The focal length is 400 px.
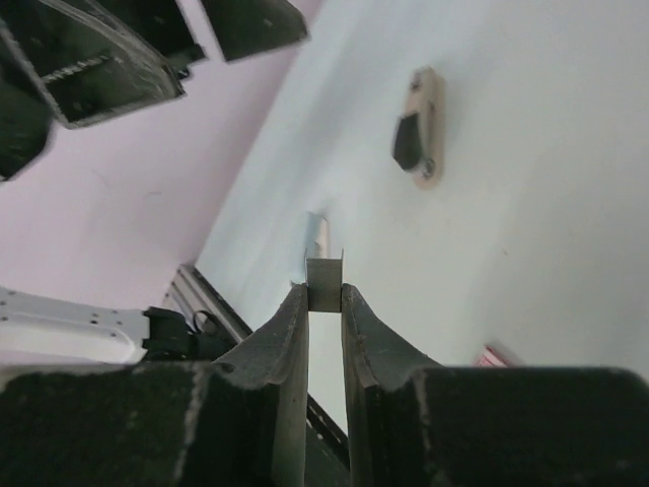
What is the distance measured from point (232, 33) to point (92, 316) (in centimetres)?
39.1

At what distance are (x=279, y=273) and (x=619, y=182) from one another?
445mm

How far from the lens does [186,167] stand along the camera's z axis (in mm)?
775

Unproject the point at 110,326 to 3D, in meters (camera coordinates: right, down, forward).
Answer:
(-0.269, 0.098, 0.483)

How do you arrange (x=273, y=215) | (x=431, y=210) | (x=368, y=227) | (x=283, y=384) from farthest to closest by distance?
(x=273, y=215), (x=368, y=227), (x=431, y=210), (x=283, y=384)

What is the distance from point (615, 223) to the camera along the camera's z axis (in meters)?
0.317

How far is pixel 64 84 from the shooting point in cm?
19.8

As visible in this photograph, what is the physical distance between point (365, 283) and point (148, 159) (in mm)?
497

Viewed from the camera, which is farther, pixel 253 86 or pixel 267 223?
pixel 253 86

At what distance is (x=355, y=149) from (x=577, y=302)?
362mm

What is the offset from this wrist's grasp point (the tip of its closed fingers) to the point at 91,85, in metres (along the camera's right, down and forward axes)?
(-0.119, -0.098, 0.049)

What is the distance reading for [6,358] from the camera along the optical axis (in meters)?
0.709

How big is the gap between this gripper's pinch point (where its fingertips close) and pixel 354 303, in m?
0.034

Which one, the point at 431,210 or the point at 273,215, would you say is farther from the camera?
the point at 273,215

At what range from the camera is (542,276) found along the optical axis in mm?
345

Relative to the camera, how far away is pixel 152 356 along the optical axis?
51.9 cm

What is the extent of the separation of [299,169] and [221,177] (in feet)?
0.749

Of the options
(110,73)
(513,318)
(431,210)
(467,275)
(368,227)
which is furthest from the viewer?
(368,227)

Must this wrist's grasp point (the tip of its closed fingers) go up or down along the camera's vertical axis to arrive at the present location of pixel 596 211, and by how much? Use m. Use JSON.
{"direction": "up", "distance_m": 0.046}

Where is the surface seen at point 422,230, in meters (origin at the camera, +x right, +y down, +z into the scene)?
(0.106, -0.018, 0.452)

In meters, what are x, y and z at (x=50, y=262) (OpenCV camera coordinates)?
(-0.500, 0.028, 0.703)

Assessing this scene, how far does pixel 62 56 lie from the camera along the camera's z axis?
193mm

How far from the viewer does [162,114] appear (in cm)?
71.8

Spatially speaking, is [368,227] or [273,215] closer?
[368,227]

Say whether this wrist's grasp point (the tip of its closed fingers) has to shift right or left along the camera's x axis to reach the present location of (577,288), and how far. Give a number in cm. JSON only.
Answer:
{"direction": "right", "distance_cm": 20.5}

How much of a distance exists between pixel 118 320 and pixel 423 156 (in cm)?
42.0

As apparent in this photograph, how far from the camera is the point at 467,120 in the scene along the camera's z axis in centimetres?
45.4
